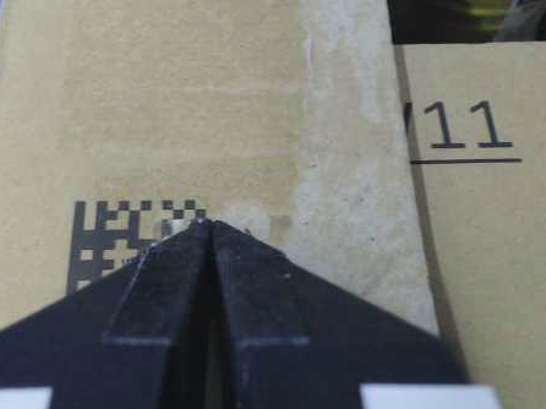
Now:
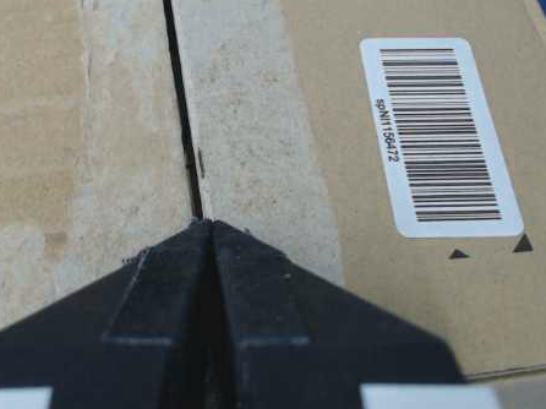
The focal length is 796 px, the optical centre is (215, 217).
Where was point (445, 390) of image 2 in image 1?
on the gripper
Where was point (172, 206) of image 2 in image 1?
[397, 200]
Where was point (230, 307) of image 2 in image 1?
on the gripper
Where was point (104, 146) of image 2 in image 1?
[328, 134]
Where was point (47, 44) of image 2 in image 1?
[269, 27]
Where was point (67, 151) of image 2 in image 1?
[291, 135]
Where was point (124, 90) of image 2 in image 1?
[346, 79]
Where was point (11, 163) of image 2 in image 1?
[236, 143]
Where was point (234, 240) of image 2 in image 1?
on the gripper
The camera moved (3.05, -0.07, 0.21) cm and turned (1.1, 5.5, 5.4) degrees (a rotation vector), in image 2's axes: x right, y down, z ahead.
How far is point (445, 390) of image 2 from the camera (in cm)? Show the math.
In image 1: it moves with the camera, so can't triangulate
Estimated depth ≈ 8.3 cm
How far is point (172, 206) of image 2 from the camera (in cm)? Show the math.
In image 1: (397, 200)
Lens distortion: small
With the camera's turn undone = (397, 200) rotated by (-1.1, -5.5, -5.4) degrees = (316, 202)
Parallax in x = 316 − 172 = 144 px
Pixels from centre = 316 − 215 = 101 px
Depth = (focal length × move right − pixels from centre × move ahead) ÷ parallax = (796 × 3.05 − 101 × 0.21) ÷ 144 = (2427.8 − 21.21) ÷ 144 = 2406.59 ÷ 144 = 16.7 cm
